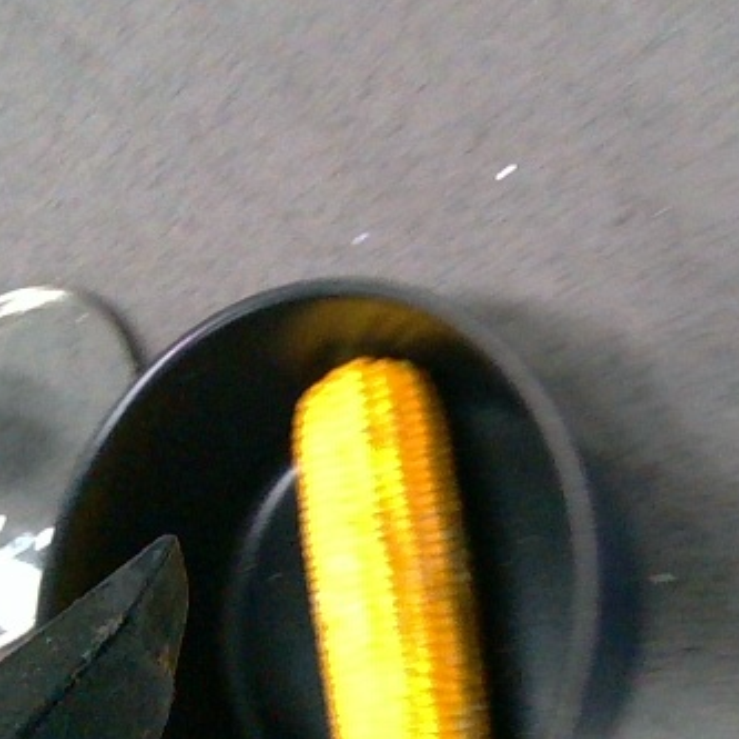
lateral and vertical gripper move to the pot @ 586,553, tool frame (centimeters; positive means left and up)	-2.2, -7.2
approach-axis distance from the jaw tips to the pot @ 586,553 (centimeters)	8.0
